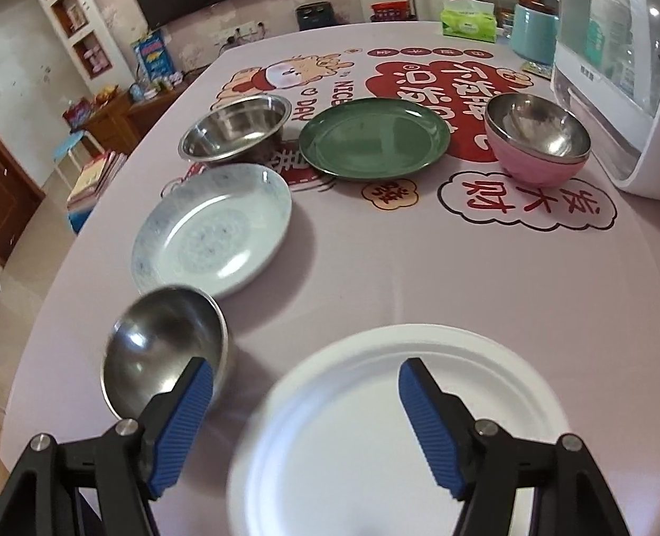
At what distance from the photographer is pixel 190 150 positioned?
0.375m

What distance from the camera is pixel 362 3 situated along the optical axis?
1.478 m

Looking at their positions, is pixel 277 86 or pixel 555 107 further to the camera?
pixel 277 86

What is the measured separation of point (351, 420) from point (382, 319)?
0.080 meters

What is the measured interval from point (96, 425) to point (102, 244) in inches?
10.07

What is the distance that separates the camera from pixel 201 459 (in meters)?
0.198

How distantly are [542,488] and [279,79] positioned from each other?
2.186ft

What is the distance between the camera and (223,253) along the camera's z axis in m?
0.302

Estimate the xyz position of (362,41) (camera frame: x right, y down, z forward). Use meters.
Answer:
(0.087, -0.532, 0.623)

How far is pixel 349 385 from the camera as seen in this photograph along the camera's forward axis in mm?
209

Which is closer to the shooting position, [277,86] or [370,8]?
[277,86]

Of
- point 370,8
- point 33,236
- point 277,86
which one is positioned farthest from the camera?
point 33,236

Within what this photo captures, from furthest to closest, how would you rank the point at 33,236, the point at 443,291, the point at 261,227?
the point at 33,236
the point at 261,227
the point at 443,291

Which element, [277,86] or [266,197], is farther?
[277,86]

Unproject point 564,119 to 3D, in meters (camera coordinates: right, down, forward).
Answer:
(0.261, -0.164, 0.258)

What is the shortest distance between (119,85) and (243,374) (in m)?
2.791

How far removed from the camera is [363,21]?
161.2cm

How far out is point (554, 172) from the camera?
24.2 cm

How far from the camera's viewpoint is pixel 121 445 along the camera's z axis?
0.196 feet

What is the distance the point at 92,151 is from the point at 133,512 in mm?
2806

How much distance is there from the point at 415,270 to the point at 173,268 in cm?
23.5

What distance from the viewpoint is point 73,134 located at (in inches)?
68.51

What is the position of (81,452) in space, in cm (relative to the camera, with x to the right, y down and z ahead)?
(-6.7, 5.0, 5.7)
